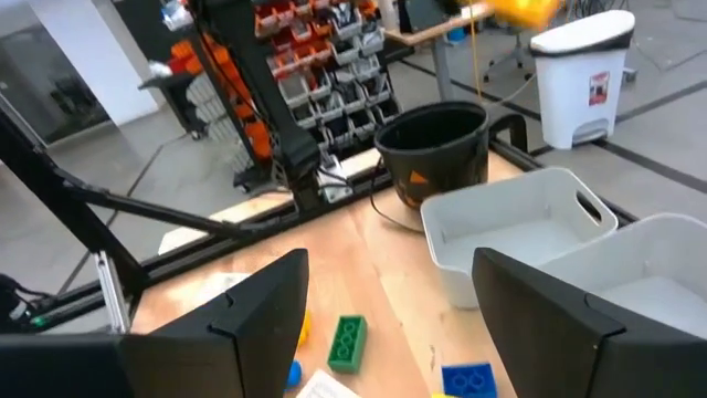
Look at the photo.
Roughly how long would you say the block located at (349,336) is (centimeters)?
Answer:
6.6 cm.
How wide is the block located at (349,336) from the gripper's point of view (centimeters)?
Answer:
3.6 cm.
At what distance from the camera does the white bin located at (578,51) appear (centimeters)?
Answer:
168.6 cm.
